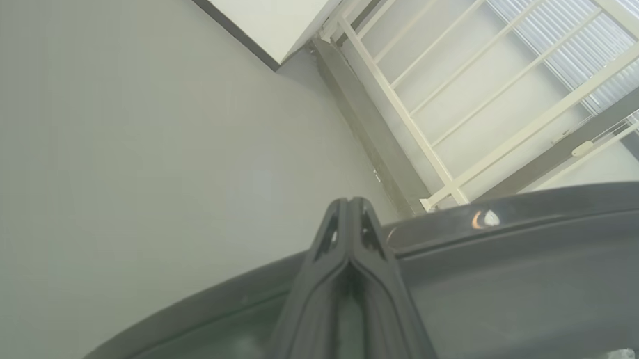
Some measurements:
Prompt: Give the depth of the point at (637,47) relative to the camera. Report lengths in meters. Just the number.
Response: 0.962

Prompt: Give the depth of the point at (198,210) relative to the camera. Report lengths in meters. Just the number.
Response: 0.826

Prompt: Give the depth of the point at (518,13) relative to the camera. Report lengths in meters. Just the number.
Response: 1.189

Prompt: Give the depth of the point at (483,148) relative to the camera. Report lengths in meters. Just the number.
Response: 1.270

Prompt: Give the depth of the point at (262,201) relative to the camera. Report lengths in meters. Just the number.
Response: 0.970

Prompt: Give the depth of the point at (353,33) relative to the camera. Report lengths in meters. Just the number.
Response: 1.669

